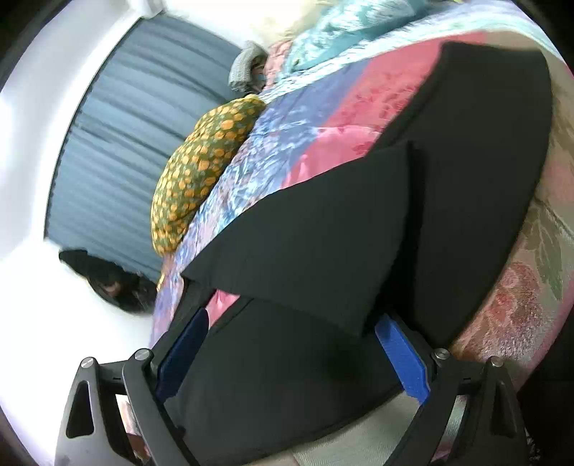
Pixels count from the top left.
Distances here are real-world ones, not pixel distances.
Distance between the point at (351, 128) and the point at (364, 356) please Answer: 24 centimeters
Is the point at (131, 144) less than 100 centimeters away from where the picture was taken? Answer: no
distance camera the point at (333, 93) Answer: 35 centimeters
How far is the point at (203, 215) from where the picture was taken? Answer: 81 centimeters
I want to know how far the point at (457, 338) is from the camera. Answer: 8 centimeters
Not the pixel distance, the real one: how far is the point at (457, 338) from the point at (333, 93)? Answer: 43 centimeters
